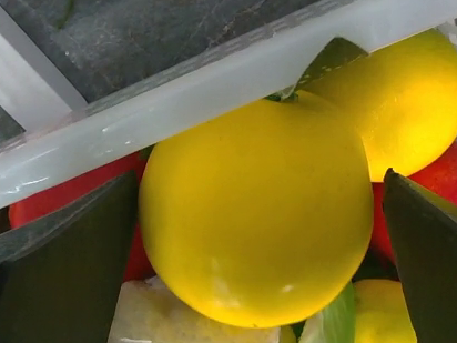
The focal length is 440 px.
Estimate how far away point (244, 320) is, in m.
0.12
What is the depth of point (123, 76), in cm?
24.0
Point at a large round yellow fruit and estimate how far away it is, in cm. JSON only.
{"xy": [256, 200], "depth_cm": 11.9}
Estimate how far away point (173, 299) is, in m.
0.14
